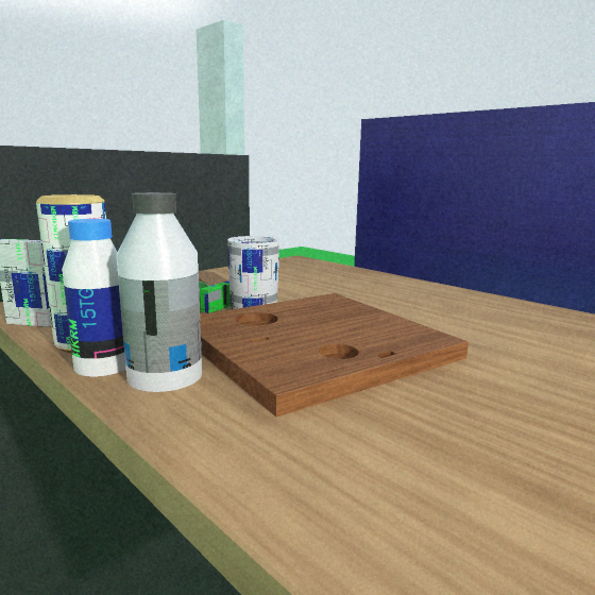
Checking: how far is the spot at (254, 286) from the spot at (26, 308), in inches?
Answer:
9
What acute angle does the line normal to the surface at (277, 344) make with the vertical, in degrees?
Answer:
0
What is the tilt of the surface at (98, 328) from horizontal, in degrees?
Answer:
90
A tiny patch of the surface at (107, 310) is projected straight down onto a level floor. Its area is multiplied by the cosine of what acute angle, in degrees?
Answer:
90
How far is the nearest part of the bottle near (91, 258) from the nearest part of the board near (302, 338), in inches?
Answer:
2
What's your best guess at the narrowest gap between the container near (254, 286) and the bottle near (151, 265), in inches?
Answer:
5
